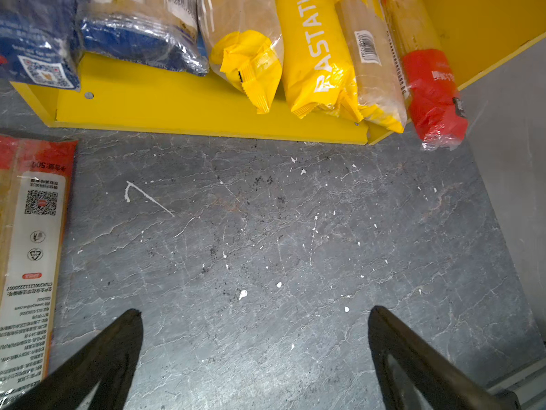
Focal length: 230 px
What is the yellow-ended spaghetti bag at pixel (x=239, y=23)'s position relative to the fingertips, in the tool frame?

0.4 in to the left, 4.5 in up and 5.3 in forward, gripper frame.

Tell me the horizontal and vertical moves to align the end effector with the dark-blue narrow Barilla spaghetti box at pixel (x=11, y=37).

Go 4.9 in to the left and 4.0 in up.

how far till the fingertips are even with the dark-blue narrow Barilla spaghetti box at pixel (x=11, y=37)

3.2 in.

